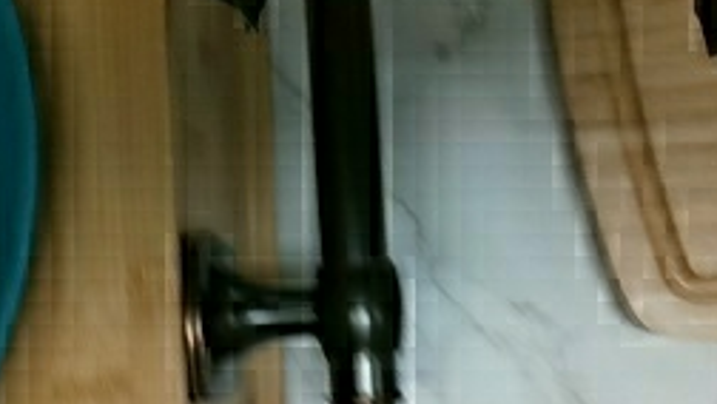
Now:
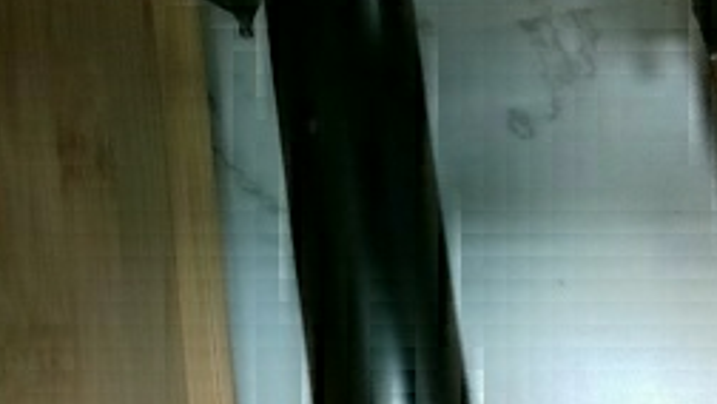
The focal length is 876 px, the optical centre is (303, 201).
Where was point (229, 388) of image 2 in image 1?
[269, 192]
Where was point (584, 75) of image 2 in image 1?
[479, 27]
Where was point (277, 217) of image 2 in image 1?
[300, 100]
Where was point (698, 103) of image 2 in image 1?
[539, 44]
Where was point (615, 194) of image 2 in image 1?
[490, 94]
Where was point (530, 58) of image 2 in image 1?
[449, 14]
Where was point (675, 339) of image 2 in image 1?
[516, 174]
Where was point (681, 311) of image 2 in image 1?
[520, 159]
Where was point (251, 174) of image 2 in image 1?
[286, 74]
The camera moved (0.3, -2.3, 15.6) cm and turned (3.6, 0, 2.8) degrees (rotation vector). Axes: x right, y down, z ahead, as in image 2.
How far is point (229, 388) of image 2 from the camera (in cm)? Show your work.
Same point in image 1: (269, 192)
Lens distortion: small
Corrected for the turn = (269, 192) rotated by (-3.6, 0, -2.8) degrees = (270, 249)
Parallax in y = 249 − 388 = -139 px
Pixels from centre = 249 − 201 = 48 px
Depth = (focal length × move down − pixels from centre × move ahead) ÷ parallax = (876 × (-2.3) − 48 × 15.6) ÷ (-139) = (-2014.8 − 748.8) ÷ (-139) = -2763.6 ÷ (-139) = 19.9 cm
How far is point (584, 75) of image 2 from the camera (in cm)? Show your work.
Same point in image 1: (479, 27)
Lens distortion: small
Corrected for the turn = (479, 27) rotated by (-3.6, 0, -2.8) degrees = (470, 75)
Parallax in x = 470 − 584 = -114 px
Pixels from centre = 470 − 303 = 167 px
Depth = (focal length × move right − pixels from centre × move ahead) ÷ parallax = (876 × 0.3 − 167 × 15.6) ÷ (-114) = (262.8 − 2605.2) ÷ (-114) = -2342.4 ÷ (-114) = 20.5 cm
